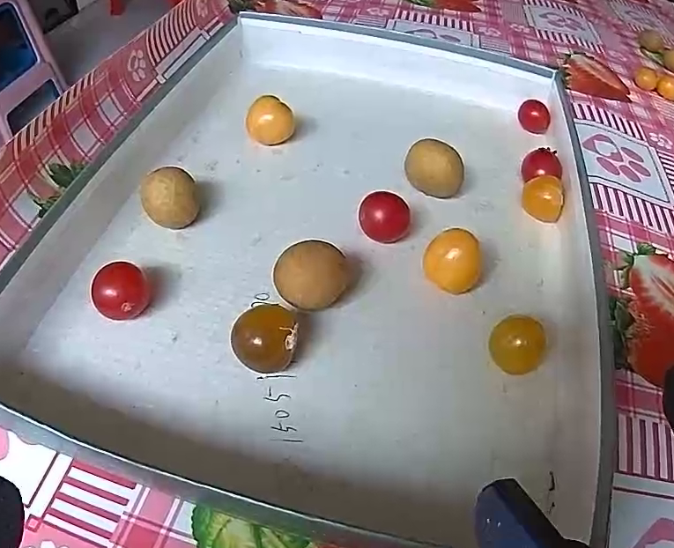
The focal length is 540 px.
**Question:** whether the surface at (510, 47) is farther from the viewer than the shallow white tray at (585, 285)
A) No
B) Yes
**Answer:** B

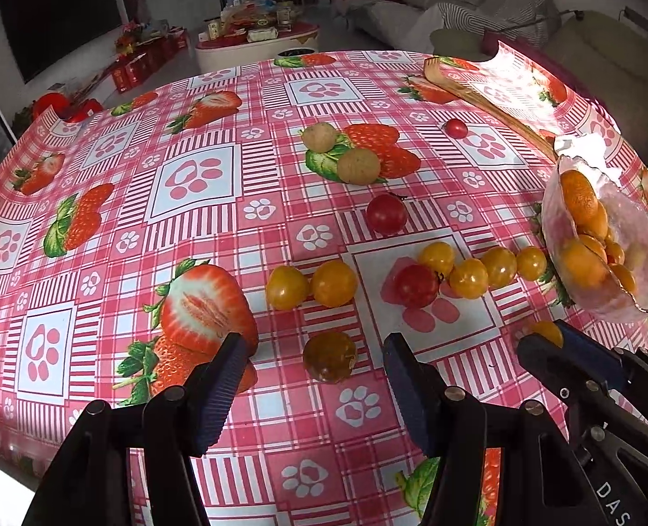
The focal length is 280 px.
**Question:** whether the surface at (150, 128) is farther from the viewer than the dark brownish tomato at (329, 356)
A) Yes
B) No
**Answer:** A

